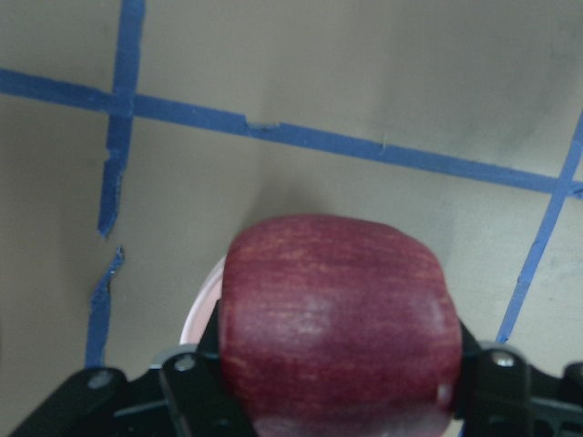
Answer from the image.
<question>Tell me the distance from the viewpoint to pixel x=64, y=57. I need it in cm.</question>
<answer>It's 17.8 centimetres away.</answer>
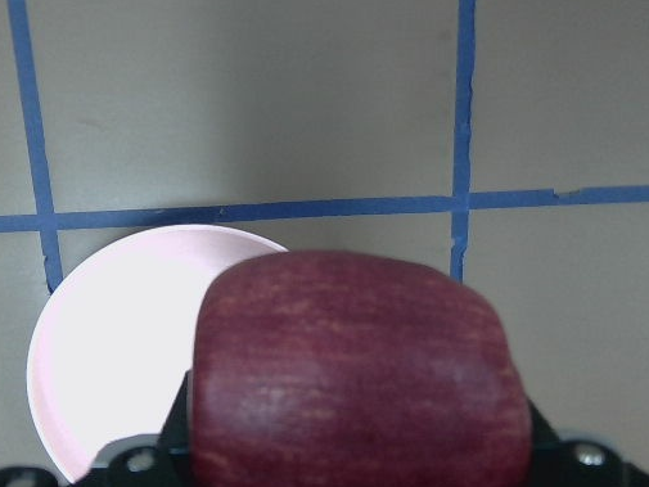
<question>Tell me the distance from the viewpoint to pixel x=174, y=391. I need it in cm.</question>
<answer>It's 36.9 centimetres away.</answer>
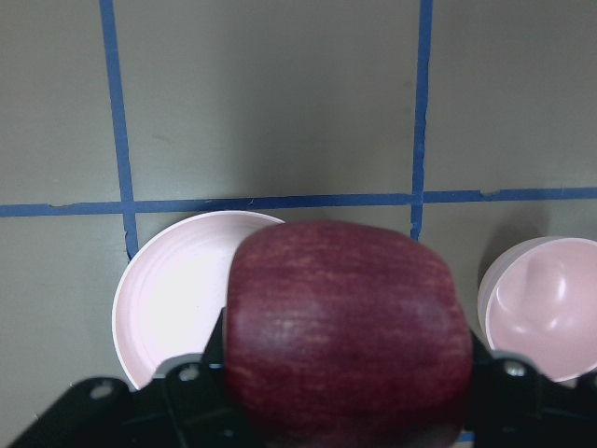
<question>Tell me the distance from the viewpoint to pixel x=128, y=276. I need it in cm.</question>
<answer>It's 34.6 centimetres away.</answer>
